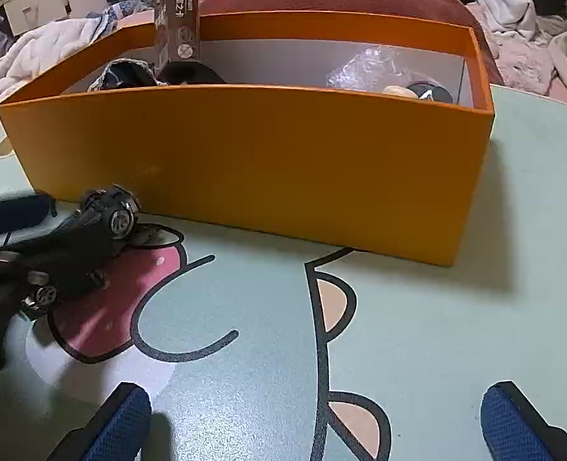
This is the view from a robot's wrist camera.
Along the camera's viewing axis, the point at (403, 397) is 10.9 cm out.
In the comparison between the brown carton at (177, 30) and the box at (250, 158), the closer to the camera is the box.
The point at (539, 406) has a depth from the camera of 9.8 cm.
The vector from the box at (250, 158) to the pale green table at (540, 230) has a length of 13.2 cm.
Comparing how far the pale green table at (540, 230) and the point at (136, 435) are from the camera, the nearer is the point at (136, 435).
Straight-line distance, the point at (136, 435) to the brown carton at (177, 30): 20.8 cm.
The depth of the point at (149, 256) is 16.5 cm.
